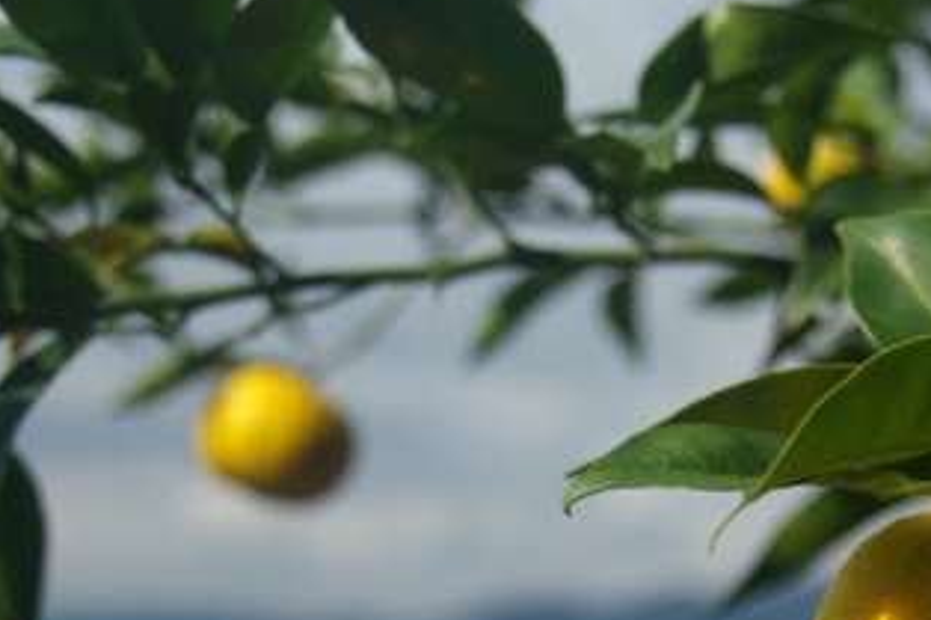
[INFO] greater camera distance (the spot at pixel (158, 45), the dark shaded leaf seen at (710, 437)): spot at pixel (158, 45)
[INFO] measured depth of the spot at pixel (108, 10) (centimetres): 48.2
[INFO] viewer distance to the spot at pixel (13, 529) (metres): 0.550
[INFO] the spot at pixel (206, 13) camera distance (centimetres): 49.2
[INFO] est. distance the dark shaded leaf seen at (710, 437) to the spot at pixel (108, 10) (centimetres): 16.0
